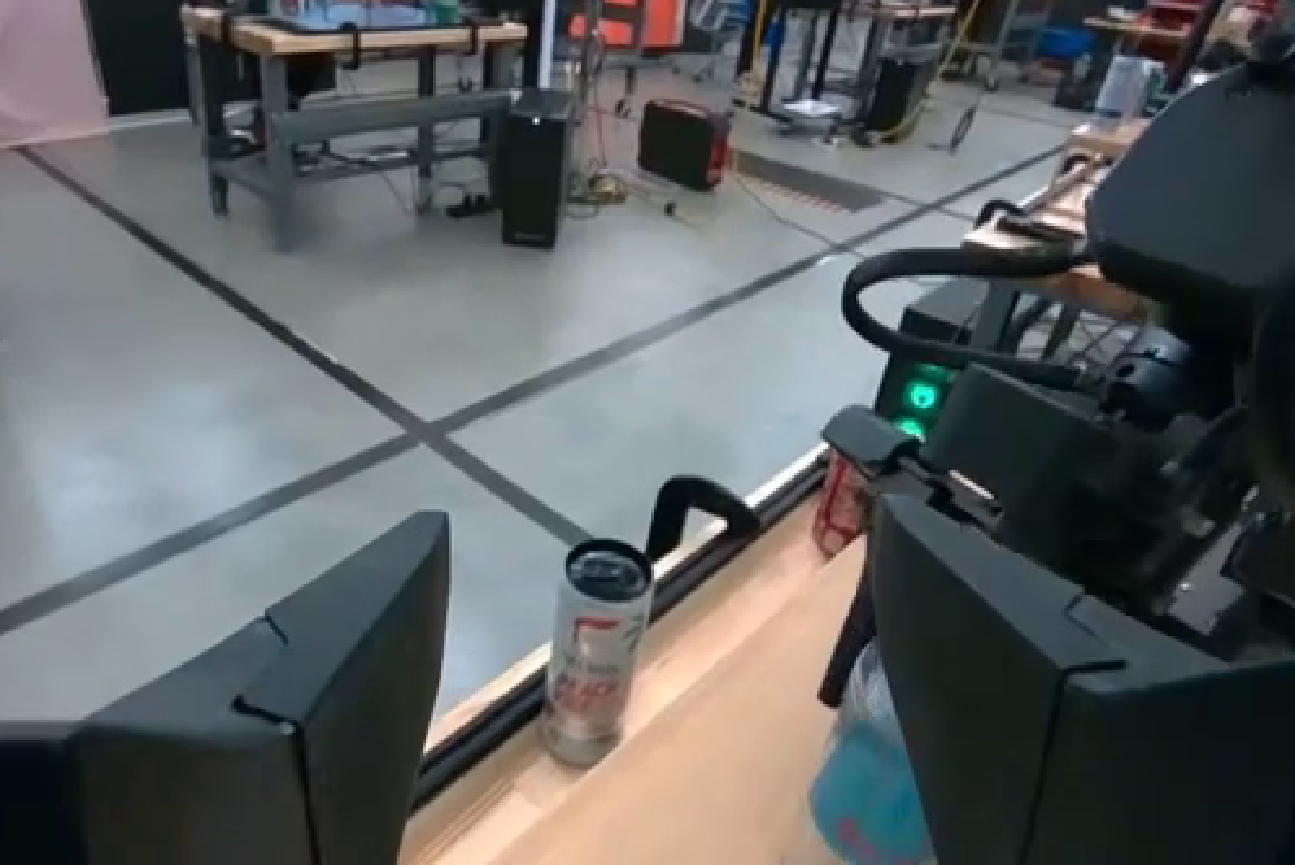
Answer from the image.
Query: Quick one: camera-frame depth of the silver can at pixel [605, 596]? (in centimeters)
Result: 49.4 centimeters
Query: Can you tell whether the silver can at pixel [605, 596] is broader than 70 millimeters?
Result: no
